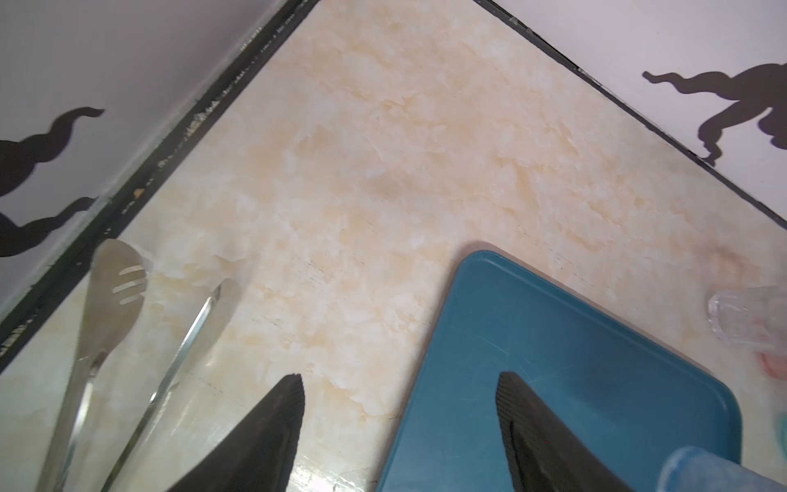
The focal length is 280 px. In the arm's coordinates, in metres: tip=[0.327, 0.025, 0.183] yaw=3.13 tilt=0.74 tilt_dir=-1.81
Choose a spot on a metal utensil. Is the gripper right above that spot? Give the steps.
Metal utensil: at (119, 277)
Where the gripper would land: (357, 340)
Offset right in the picture ≈ -0.180 m
Offset up in the picture ≈ 0.048 m
Picture right, in the arm's axes = (cos(yaw), sin(yaw)) = (cos(3.13), sin(3.13)) = (-1.000, 0.012)
Picture up, in the arm's axes = (-sin(yaw), cos(yaw)) = (-0.012, -1.000)
Move = offset right × picture right + offset up × picture up = -0.180 × (-1.000, 0.012) + 0.048 × (-0.012, -1.000) = (0.179, -0.050) m
Goal = tip + move = (0.327, 0.025) + (0.179, -0.050) = (0.506, -0.025) m
Length of the move = √(0.179² + (-0.050)²) = 0.186 m
Lined up (within 0.02 m)? 0.186 ≥ 0.02, so no
